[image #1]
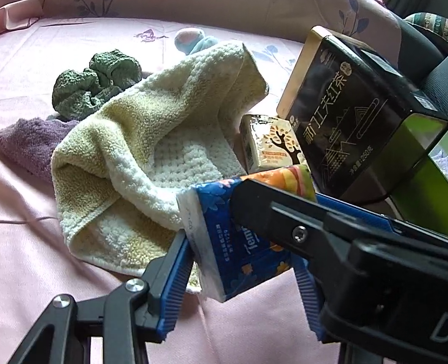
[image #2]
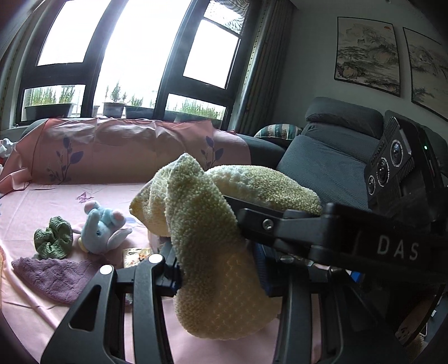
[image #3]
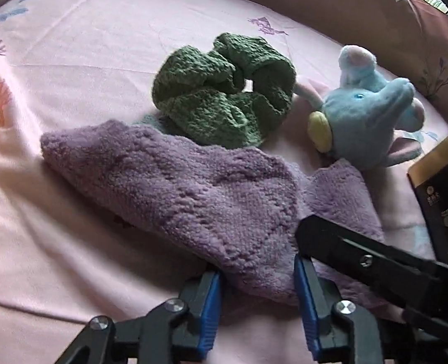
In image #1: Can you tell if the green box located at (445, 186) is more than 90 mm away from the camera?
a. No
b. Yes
b
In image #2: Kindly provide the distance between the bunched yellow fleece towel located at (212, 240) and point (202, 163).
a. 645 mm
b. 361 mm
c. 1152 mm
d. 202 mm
a
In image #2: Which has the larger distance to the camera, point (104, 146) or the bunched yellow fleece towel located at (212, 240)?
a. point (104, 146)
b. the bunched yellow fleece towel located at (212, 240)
a
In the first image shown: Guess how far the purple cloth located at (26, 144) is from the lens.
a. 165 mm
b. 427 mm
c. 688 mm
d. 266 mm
a
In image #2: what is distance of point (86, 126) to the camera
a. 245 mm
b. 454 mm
b
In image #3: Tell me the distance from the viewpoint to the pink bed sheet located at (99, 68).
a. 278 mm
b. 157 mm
b
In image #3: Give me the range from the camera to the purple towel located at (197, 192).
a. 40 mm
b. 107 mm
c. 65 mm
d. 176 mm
b
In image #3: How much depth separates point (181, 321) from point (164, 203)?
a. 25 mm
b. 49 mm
a
